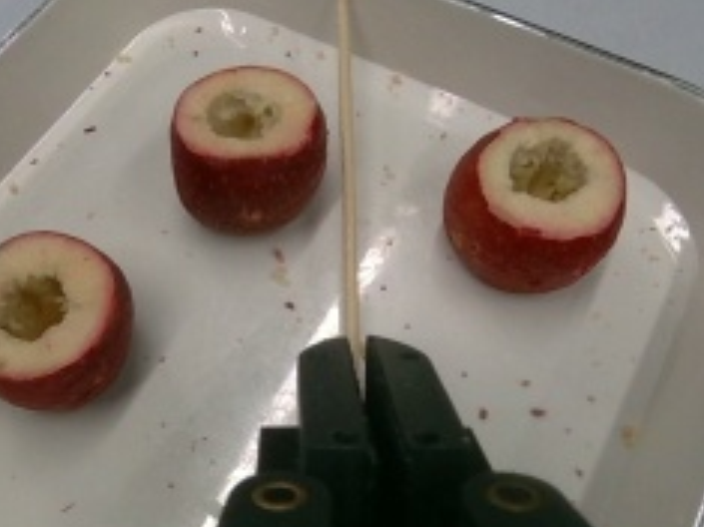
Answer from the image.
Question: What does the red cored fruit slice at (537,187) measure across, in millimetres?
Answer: about 29 millimetres

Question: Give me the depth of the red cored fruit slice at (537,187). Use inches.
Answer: about 4.7 inches

